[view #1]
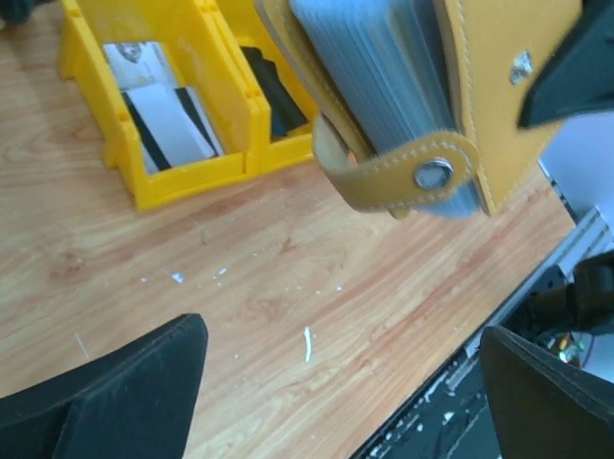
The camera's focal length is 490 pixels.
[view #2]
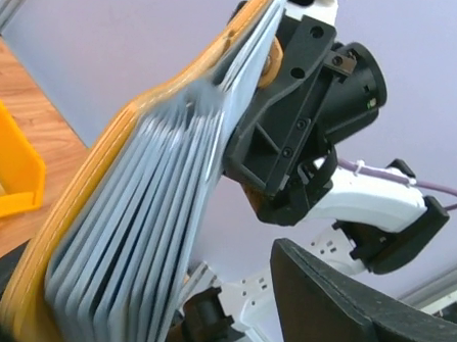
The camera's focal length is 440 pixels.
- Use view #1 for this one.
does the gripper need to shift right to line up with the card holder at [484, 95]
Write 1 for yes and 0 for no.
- 1
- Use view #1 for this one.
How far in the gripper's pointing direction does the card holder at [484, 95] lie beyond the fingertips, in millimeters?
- 30 mm.
